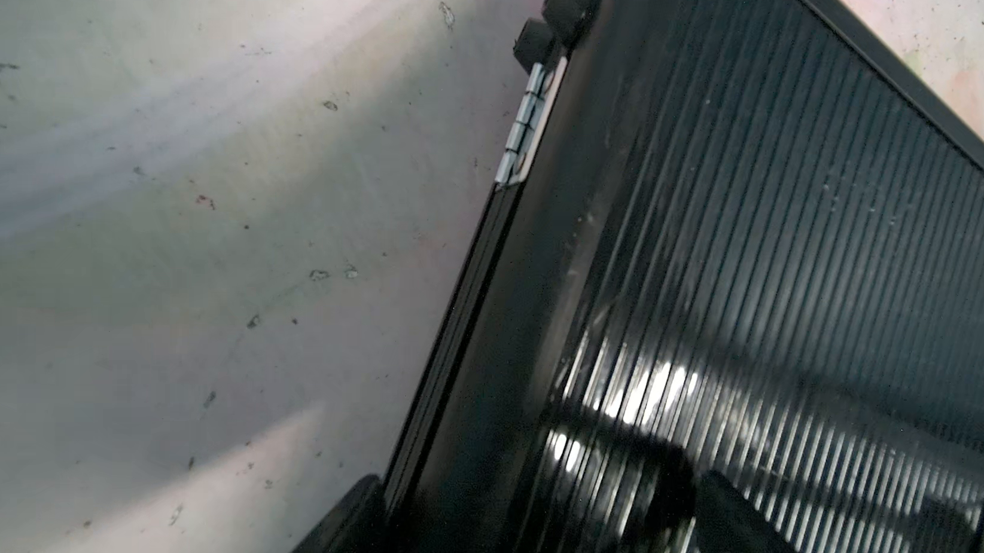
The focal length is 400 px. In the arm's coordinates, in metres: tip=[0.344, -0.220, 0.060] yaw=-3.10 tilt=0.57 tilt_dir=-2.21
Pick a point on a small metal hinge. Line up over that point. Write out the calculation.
Small metal hinge: at (525, 122)
Spot straight below the gripper: (546, 463)
Error right in the picture ≈ -0.001 m
Error up in the picture ≈ 0.077 m
Picture right, in the arm's axes = (cos(yaw), sin(yaw)) = (cos(-3.10), sin(-3.10)) = (-0.999, -0.042)
Picture up, in the arm's axes = (-sin(yaw), cos(yaw)) = (0.042, -0.999)
Move = error right · picture right + error up · picture up = -0.001 · (-0.999, -0.042) + 0.077 · (0.042, -0.999) = (0.004, -0.077) m
Goal = tip + move = (0.344, -0.220) + (0.004, -0.077) = (0.348, -0.297) m
Length of the move = √(0.004² + (-0.077)²) = 0.077 m
Lined up before moving (within 0.02 m)? 0.077 ≥ 0.02, so no
